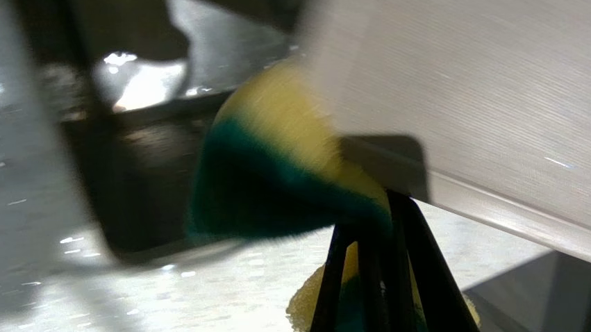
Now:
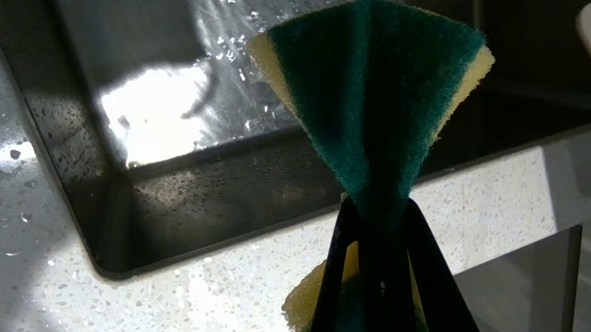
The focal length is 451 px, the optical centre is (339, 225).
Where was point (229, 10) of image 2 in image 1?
out of view
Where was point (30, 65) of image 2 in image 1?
out of view
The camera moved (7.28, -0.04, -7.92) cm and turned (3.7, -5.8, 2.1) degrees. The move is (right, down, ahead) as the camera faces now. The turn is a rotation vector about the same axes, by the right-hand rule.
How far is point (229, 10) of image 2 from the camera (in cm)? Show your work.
Same point in image 1: out of view, so can't triangulate
Estimated depth ≈ 46.8 cm
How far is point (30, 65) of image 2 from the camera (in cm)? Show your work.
Same point in image 1: out of view, so can't triangulate
Estimated depth ≈ 28.0 cm
